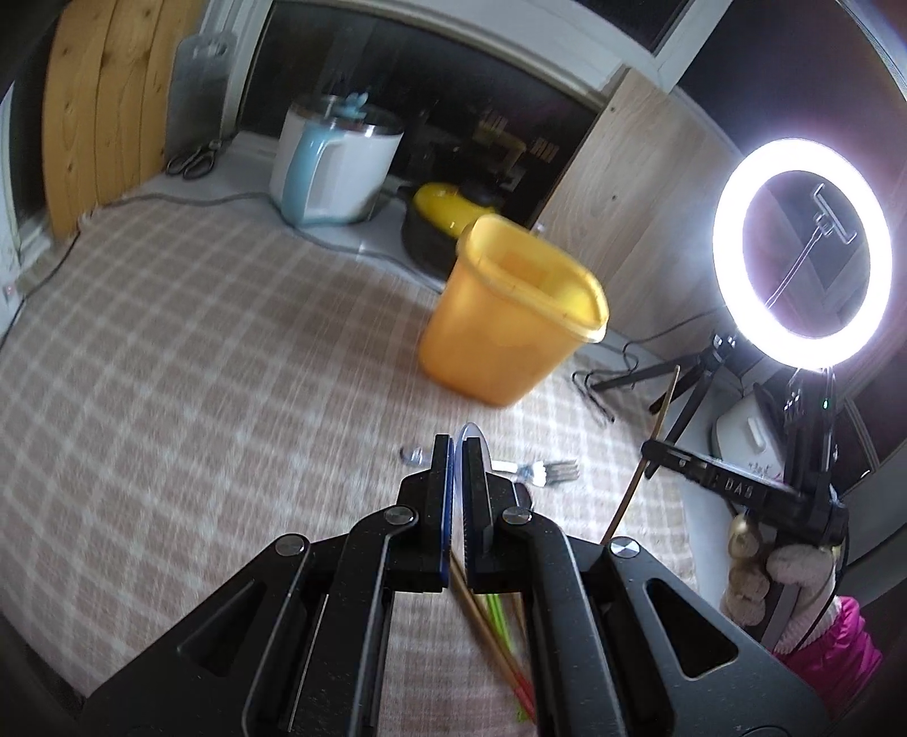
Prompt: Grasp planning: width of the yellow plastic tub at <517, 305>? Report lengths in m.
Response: 0.120 m

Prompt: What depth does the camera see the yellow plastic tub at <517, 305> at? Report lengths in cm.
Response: 25.7 cm

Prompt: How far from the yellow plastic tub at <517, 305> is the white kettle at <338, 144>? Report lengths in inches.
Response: 11.4 in

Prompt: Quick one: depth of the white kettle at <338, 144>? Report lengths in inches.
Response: 13.2 in

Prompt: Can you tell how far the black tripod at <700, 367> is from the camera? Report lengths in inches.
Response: 14.0 in

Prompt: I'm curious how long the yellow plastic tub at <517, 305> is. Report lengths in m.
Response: 0.173 m

